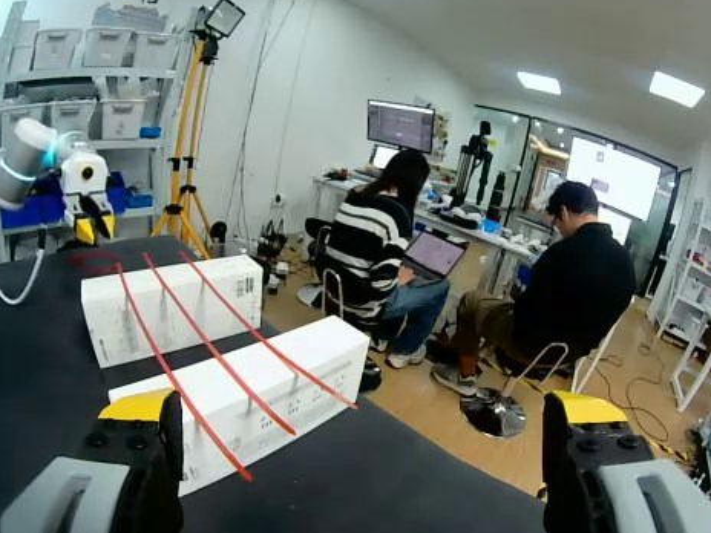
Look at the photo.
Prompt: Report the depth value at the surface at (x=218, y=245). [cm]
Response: Roughly 209.5 centimeters from the viewpoint.

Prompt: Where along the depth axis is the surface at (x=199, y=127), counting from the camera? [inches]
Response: It's roughly 83.7 inches from the lens.

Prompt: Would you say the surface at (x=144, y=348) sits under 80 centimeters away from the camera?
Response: Yes.

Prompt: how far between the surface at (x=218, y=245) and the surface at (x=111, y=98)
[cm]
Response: 123.6 centimeters or so.

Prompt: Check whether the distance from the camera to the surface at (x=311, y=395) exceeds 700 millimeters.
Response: No.

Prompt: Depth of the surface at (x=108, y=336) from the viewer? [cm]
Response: Its depth is about 32.8 centimeters.

